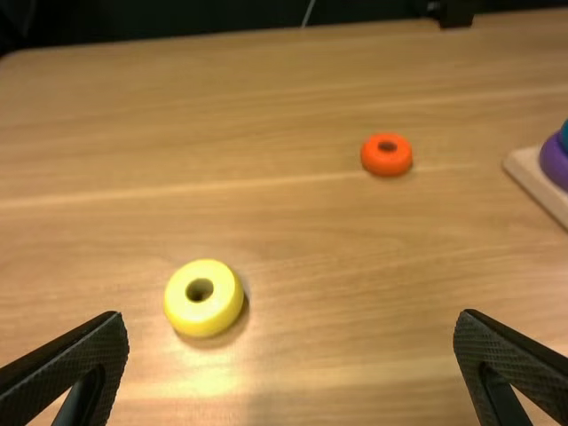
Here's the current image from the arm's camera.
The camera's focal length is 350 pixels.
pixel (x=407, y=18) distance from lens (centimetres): 61
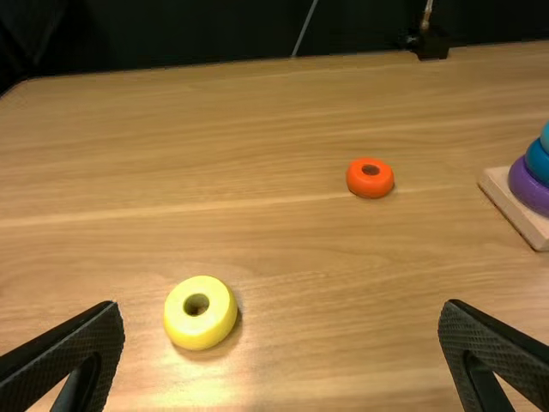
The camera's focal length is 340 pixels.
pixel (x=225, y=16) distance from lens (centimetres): 59
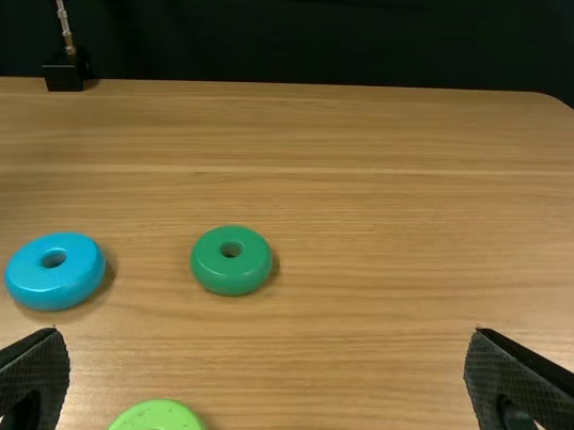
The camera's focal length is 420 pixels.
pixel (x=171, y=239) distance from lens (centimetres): 33
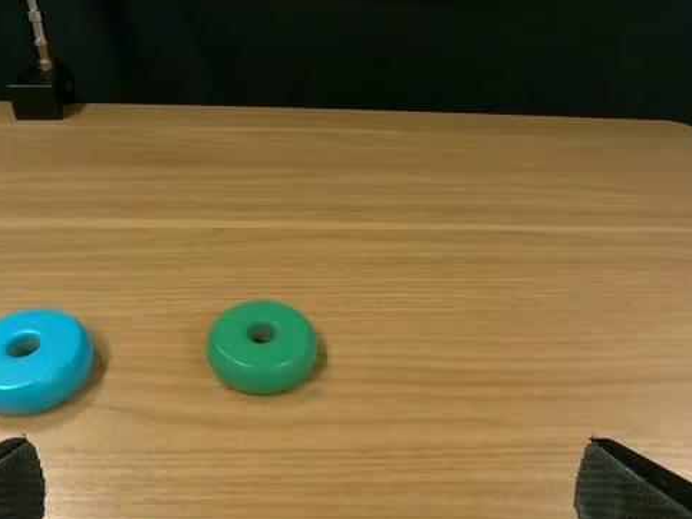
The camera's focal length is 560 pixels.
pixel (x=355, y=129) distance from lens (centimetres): 57
